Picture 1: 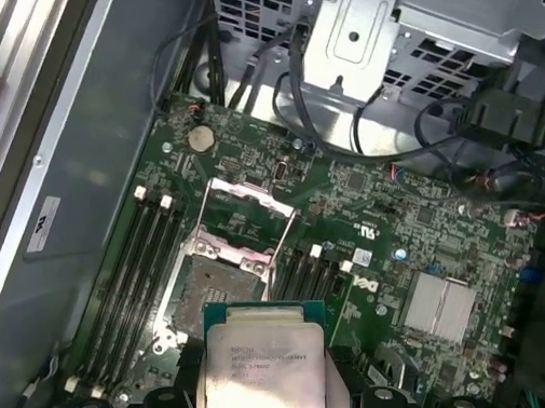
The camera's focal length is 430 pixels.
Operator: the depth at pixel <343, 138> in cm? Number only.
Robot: 34.8
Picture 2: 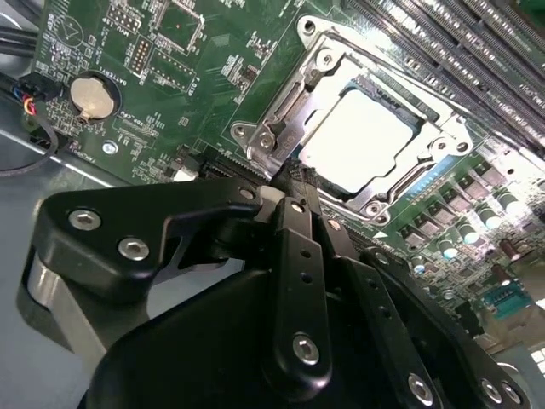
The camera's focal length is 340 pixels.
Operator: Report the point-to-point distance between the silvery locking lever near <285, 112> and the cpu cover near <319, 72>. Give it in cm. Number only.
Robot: 2.3
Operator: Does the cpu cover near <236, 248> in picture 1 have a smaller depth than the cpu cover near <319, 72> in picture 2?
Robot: No.
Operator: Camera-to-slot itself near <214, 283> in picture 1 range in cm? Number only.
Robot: 32.0
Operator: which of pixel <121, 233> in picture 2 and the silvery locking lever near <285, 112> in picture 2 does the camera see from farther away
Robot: silvery locking lever near <285, 112> in picture 2
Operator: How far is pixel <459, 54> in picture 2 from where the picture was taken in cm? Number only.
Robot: 13.9
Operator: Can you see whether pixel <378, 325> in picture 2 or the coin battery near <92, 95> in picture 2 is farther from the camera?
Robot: coin battery near <92, 95> in picture 2
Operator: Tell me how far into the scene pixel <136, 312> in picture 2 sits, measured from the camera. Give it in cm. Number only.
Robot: 7.0
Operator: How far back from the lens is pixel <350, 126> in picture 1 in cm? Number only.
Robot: 34.9
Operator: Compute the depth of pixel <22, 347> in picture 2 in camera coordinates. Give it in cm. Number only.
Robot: 26.8
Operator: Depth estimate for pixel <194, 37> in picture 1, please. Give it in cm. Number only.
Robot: 34.8
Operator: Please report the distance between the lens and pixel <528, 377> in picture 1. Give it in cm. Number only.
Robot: 30.0
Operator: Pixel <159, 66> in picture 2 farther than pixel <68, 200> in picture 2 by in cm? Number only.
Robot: 7.7
